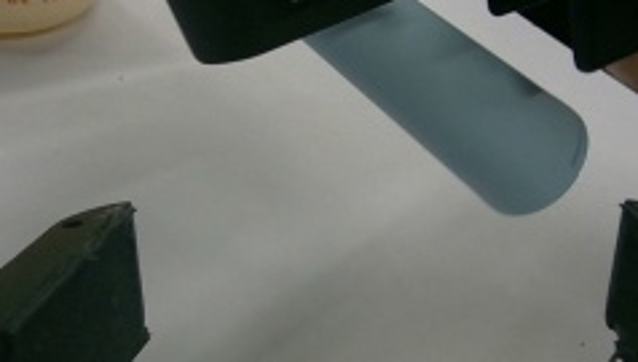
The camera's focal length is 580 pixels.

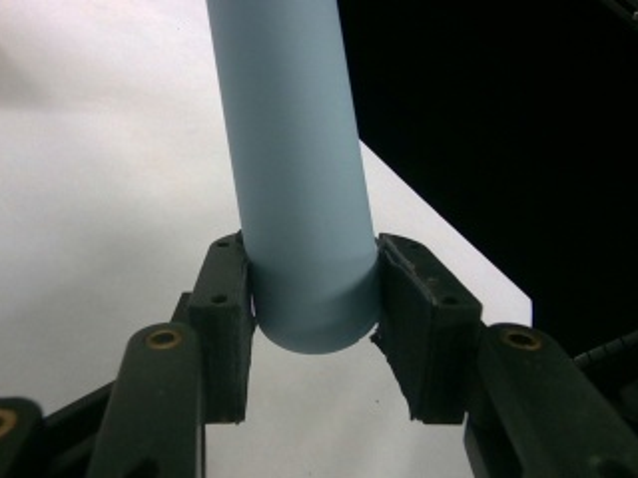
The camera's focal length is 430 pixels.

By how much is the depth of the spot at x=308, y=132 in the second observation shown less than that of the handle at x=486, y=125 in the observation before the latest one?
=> 0.9 inches
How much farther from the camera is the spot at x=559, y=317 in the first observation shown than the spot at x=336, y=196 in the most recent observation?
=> 5.7 inches
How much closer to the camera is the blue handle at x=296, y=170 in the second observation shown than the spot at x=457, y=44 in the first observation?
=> 0.9 inches
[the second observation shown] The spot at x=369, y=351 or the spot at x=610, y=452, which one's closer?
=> the spot at x=610, y=452
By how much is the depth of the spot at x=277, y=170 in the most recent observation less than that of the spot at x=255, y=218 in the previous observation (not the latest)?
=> 5.0 inches
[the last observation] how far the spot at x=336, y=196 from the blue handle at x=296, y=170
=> 0.4 inches
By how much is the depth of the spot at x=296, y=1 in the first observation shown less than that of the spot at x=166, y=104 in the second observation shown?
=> 7.1 inches
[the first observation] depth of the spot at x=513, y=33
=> 17.6 inches
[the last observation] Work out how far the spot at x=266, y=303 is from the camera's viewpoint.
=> 3.6 inches
